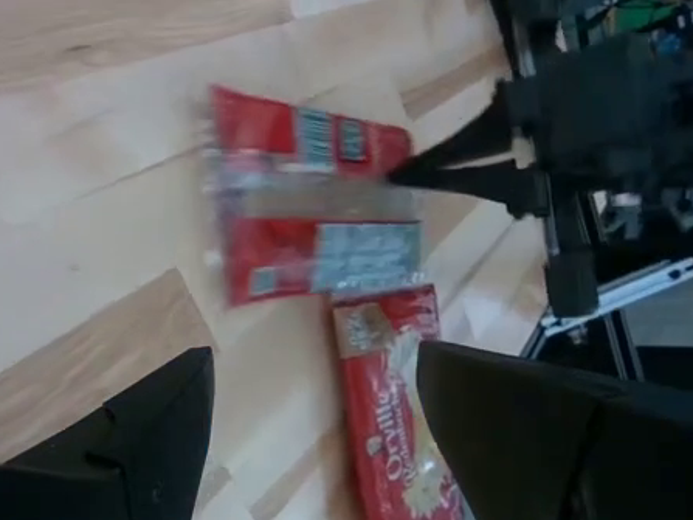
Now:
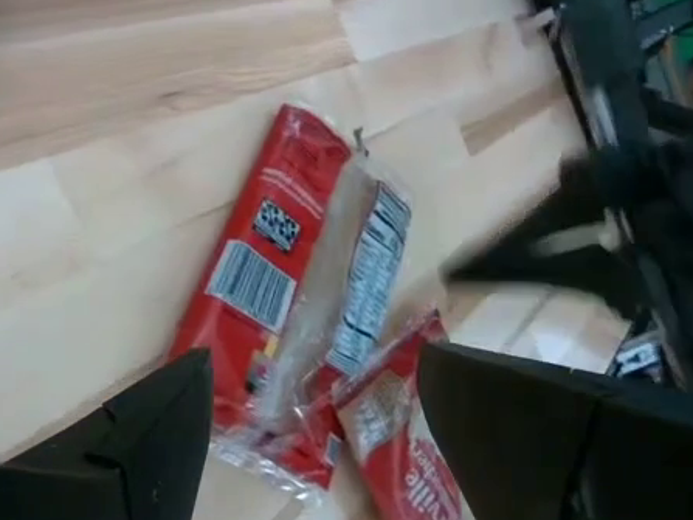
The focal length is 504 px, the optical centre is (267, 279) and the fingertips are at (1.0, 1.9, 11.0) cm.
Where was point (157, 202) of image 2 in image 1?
[78, 163]
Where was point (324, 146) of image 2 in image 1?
[265, 120]
